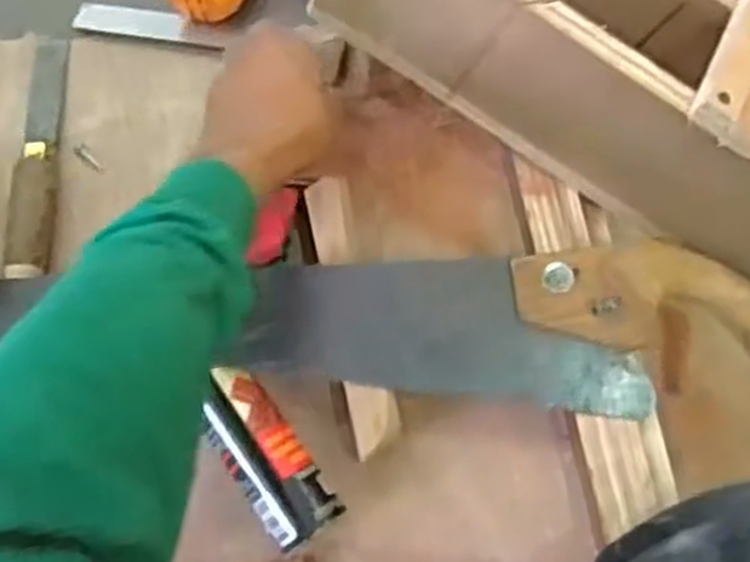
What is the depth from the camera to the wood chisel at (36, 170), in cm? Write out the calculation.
Edges: (51, 39), (25, 273)
Actual size across the line of sight ≈ 16.6 cm
Size in the image = √((51 - 25)² + (273 - 39)²) = 235 px
Focal length ≈ 970 px
Distance = focal length · actual size / size in the image = 970 · 16.6 / 235 = 68.5 cm
